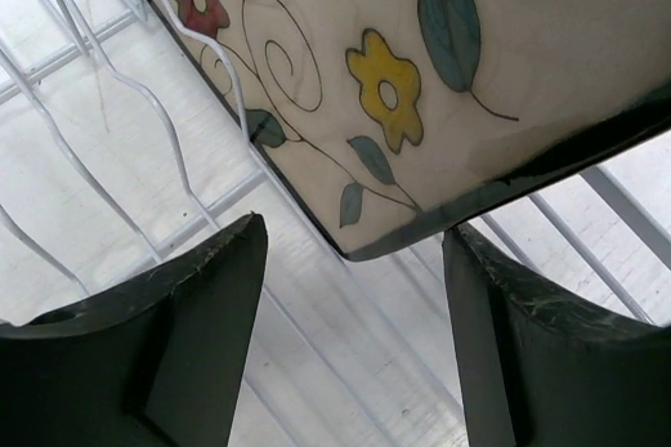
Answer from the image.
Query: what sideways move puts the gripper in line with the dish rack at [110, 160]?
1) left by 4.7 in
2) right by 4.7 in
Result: 1) left by 4.7 in
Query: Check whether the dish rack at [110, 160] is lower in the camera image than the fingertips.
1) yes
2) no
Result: 2) no
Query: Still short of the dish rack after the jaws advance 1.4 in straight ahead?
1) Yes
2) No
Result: 1) Yes
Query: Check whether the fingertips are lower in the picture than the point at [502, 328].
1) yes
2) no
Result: 2) no
